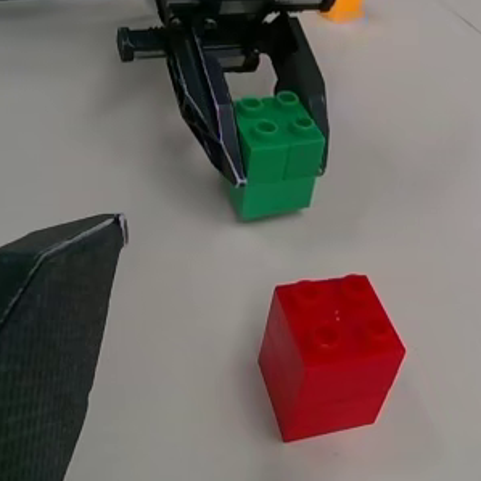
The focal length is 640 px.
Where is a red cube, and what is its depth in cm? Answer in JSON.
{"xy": [333, 351], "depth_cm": 17.9}
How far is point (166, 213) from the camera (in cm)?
26.2
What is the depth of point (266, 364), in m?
0.207
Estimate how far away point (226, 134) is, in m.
0.246
